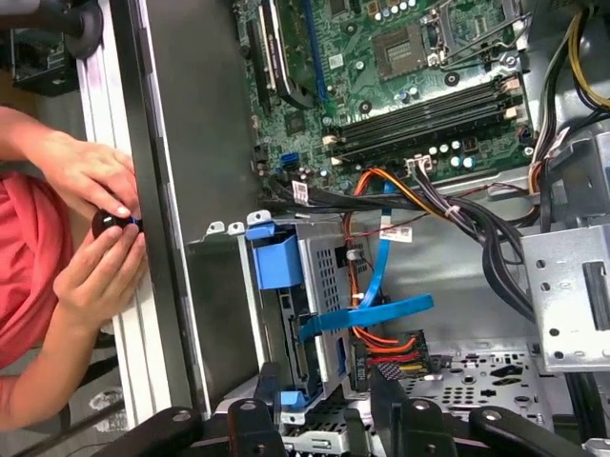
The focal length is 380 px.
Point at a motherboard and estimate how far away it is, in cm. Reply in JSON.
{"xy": [391, 85], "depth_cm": 33.5}
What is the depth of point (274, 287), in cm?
23.0
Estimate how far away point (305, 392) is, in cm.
23.0
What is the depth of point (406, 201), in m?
0.284
